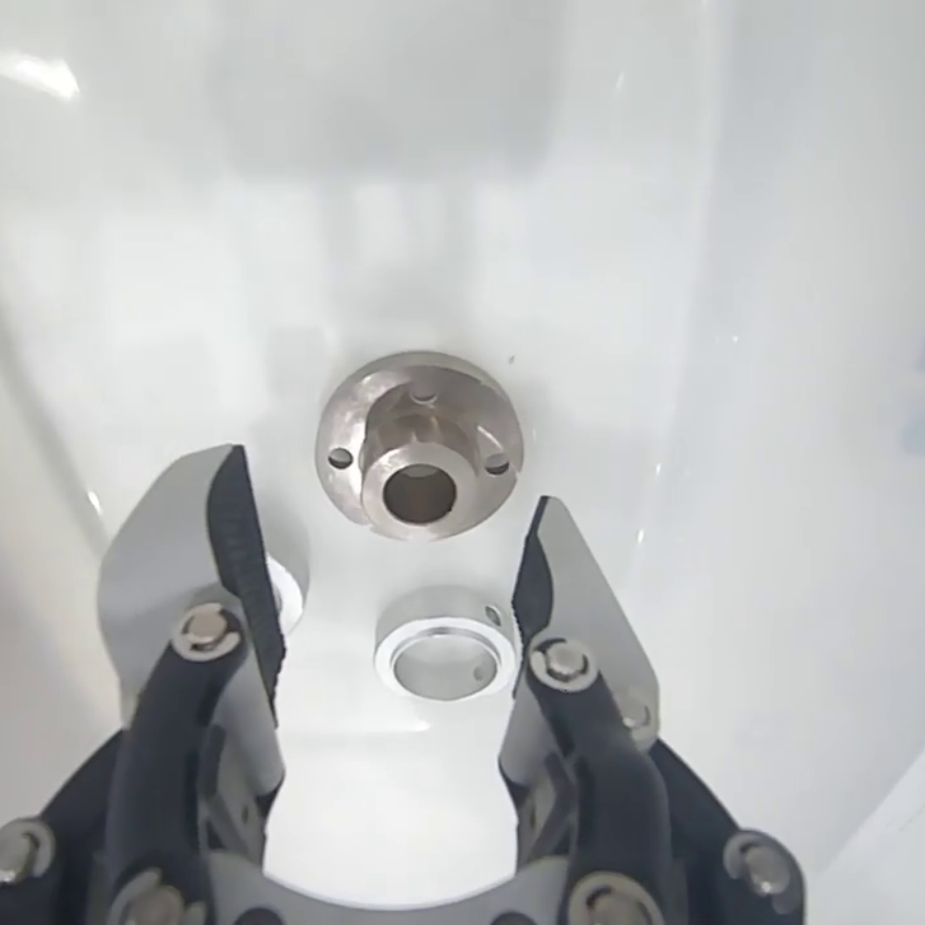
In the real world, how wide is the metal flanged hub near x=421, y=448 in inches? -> roughly 2.1 inches
